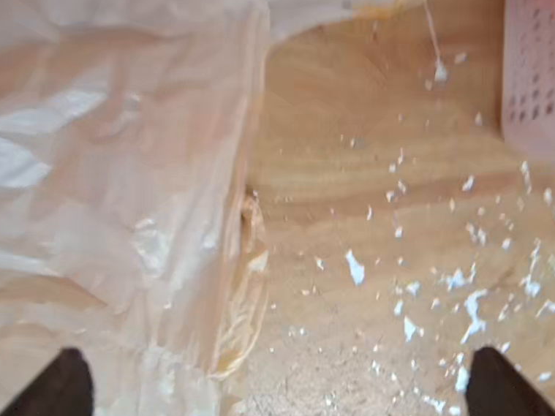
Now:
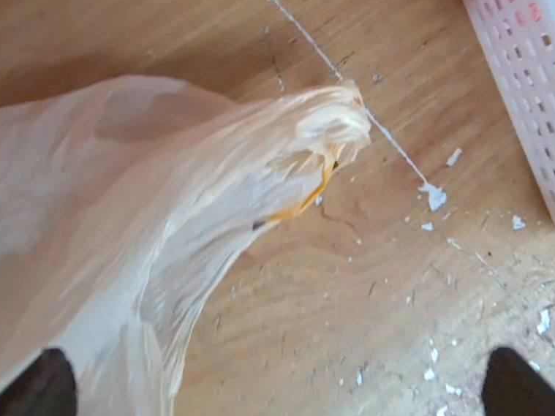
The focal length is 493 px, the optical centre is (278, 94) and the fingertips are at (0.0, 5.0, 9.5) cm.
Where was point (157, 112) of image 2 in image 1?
out of view
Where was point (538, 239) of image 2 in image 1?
[485, 136]
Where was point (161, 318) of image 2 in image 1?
[272, 18]
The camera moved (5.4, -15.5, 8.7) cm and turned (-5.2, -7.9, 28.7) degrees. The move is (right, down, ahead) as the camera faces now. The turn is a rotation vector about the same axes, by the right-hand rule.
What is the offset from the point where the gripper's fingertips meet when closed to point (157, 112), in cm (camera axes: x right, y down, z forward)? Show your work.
Same point in image 1: out of view, so can't triangulate
Depth ≈ 20.1 cm
Right of the camera = (x − centre x) × depth ÷ focal length = (157 − 278) × 20.1 ÷ 493 = -4.9 cm
Down from the camera = (y − centre y) × depth ÷ focal length = (112 − 94) × 20.1 ÷ 493 = 0.7 cm
Offset = (right, down, depth) − fingertips = (-4.9, 0.7, 20.1) − (0.0, 5.0, 9.5) = (-4.9, -4.3, 10.6) cm
Would the fingertips close on that exact spot? no
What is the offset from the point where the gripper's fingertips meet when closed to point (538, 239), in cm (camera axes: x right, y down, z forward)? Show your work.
Same point in image 1: (485, 136)
Lens distortion: small
Corrected for the turn = (485, 136) rotated by (5.2, 7.9, -28.7) degrees = (552, -36)
Parallax in y = -36 − 239 = -275 px
Pixels from centre = -36 − 94 = -130 px
Depth = (focal length × move down − pixels from centre × move ahead) ÷ parallax = (493 × (-15.5) − (-130) × 8.7) ÷ (-275) = (-7641.5 − (-1131)) ÷ (-275) = -6510.5 ÷ (-275) = 23.7 cm
Right of the camera ≈ 12.5 cm
Down from the camera ≈ 6.6 cm
Offset = (right, down, depth) − fingertips = (12.5, 6.6, 23.7) − (0.0, 5.0, 9.5) = (12.5, 1.6, 14.2) cm
Would the fingertips close on that exact spot? no
